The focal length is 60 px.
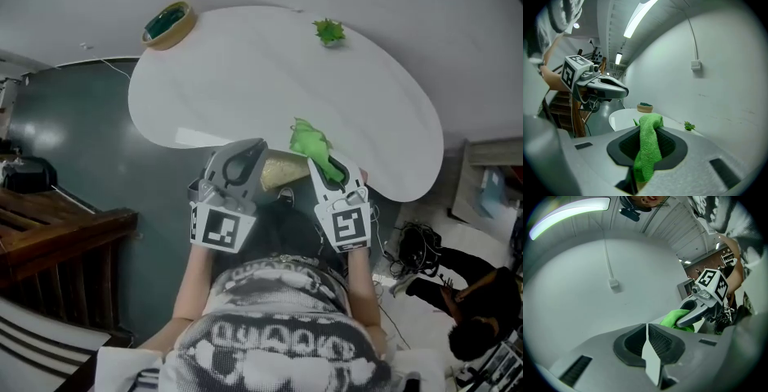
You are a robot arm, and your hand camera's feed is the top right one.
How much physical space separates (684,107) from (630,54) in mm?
2975

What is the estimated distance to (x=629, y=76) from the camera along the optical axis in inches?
94.51

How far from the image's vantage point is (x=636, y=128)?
9.2 cm

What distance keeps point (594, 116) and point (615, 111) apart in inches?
35.47

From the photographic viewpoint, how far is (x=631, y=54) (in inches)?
90.65

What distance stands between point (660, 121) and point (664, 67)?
84.7cm

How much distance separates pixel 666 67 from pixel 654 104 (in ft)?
1.874

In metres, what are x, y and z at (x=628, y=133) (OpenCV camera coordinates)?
(-0.023, 0.047, 0.072)

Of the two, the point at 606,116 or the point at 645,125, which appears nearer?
the point at 645,125

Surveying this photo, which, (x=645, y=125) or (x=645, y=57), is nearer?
(x=645, y=125)

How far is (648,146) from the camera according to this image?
6.5cm

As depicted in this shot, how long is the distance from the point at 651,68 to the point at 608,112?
7.427 ft

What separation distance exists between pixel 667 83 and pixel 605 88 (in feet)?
2.383

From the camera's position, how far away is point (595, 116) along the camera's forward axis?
1.645 metres

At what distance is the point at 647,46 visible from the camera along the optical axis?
1.271 metres

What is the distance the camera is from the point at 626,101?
2.554 meters

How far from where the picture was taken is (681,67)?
55.2 cm

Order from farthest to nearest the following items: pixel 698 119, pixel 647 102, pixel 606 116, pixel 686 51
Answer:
1. pixel 606 116
2. pixel 647 102
3. pixel 686 51
4. pixel 698 119

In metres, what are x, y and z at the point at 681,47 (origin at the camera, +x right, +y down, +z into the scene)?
(0.430, -0.613, 0.522)

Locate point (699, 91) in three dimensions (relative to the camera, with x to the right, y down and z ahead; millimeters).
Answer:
(462, -51, 403)

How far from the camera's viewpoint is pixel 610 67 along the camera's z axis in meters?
3.669

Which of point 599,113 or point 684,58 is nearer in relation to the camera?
point 684,58

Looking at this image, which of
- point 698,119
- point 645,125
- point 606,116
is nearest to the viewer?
point 645,125
